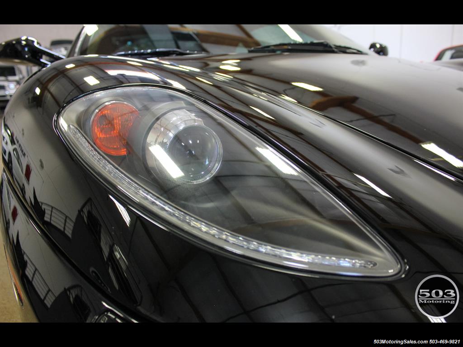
closest between the windshield wiper at (306,48) and the led accent strip:
The led accent strip.
3D dist the led accent strip at (203,226) to the chrome headlight bezel at (213,231):
19 mm.
the spot at pixel (44,208) distance to camera:
1043 mm.
closer: the spot at pixel (143,22) or the clear headlight cover:
The clear headlight cover.
line length the windshield wiper at (306,48) to the windshield at (201,38):
396 mm.
the clear headlight cover at (219,181) to the spot at pixel (90,118) straight line:
289 mm.
